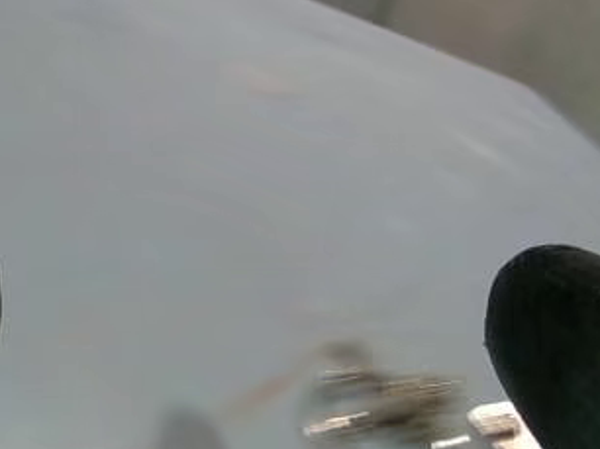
Query: For my depth test, please say which of point [365, 251] and point [389, 399] is the farther object.
Result: Point [365, 251]
Query: the depth at point [153, 179]? Round it.
Result: Around 11 inches
Query: Estimate how far from the lens point [359, 181] is. Round it.
Result: Around 15 inches
Query: camera to point [438, 410] distance pls
Round it.
Result: Around 9 inches
Query: ok so point [432, 253] and point [112, 159], which one is further away from the camera in this shot
Result: Point [432, 253]
Query: Give the 3D distance separating point [365, 251] and point [438, 410]. Round it.
Result: Around 4 inches
